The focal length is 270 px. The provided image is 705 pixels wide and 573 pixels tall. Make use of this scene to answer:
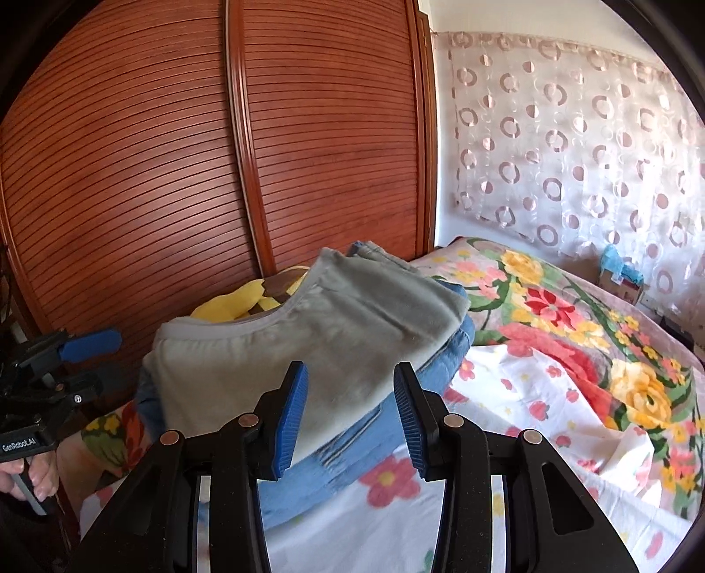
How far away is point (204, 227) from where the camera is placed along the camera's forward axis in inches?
24.27

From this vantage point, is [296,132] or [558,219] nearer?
[296,132]

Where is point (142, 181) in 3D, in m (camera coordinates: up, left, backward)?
(0.285, 0.482, -0.459)

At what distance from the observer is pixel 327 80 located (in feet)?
1.941

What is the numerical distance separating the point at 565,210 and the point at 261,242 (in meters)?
1.212

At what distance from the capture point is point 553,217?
3.060ft

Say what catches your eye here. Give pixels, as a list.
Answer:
- flowered bed (550, 423)
- thick elastic waistband (229, 329)
- grey pants (308, 334)

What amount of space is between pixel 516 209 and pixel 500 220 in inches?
4.19

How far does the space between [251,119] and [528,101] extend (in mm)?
1120

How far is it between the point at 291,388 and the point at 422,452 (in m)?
0.051

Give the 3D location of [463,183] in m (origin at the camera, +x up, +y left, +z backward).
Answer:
(0.601, -0.563, -1.198)

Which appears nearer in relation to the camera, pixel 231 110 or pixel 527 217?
pixel 231 110

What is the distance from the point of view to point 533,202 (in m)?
0.980

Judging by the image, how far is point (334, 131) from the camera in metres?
0.694

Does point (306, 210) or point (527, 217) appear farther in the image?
point (527, 217)

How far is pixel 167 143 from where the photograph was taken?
1.488ft

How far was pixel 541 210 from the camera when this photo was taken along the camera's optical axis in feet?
3.175

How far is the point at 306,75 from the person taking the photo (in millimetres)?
550
